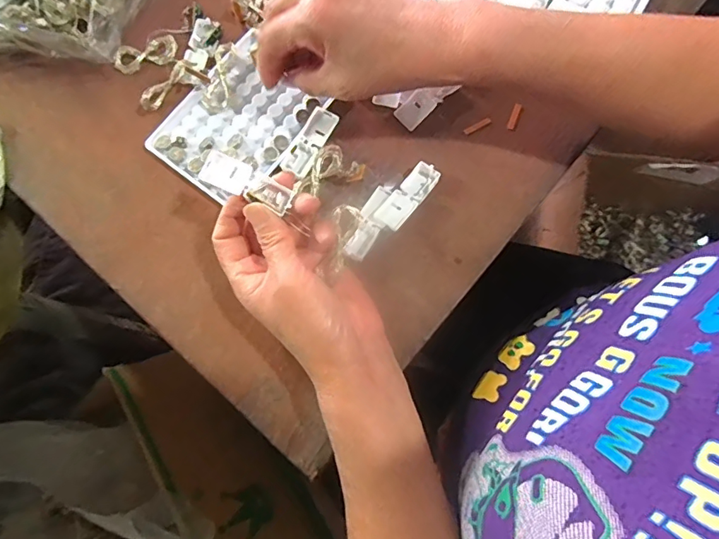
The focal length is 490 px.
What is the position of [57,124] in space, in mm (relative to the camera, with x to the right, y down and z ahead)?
(-245, -118, 384)

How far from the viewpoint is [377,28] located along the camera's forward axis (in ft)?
0.888

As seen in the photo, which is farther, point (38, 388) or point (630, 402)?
point (38, 388)

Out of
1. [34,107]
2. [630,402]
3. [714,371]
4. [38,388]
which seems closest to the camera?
[714,371]

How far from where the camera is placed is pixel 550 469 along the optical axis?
22.3cm

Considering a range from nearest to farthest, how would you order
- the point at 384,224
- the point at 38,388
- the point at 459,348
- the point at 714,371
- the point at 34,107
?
the point at 714,371 < the point at 384,224 < the point at 34,107 < the point at 459,348 < the point at 38,388

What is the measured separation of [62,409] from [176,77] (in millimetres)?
597

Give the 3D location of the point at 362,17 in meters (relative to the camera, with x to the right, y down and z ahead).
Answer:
(0.001, -0.141, 0.269)

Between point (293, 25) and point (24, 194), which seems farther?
point (24, 194)

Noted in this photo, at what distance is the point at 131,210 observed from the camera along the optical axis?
35.9 cm

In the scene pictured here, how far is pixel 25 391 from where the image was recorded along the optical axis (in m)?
0.743

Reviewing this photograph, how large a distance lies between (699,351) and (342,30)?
23.5 centimetres

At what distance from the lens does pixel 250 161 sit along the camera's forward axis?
0.355m

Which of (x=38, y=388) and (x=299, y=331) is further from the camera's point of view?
(x=38, y=388)

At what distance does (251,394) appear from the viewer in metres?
0.326

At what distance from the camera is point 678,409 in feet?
0.657

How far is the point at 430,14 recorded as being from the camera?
0.904 ft

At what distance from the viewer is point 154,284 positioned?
0.346m

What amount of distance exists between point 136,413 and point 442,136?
17.90 inches

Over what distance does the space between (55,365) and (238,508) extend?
42.3 cm

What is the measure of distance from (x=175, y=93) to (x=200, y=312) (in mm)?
180

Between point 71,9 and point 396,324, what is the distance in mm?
346

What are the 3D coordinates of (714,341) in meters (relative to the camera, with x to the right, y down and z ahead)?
(0.146, 0.030, 0.208)
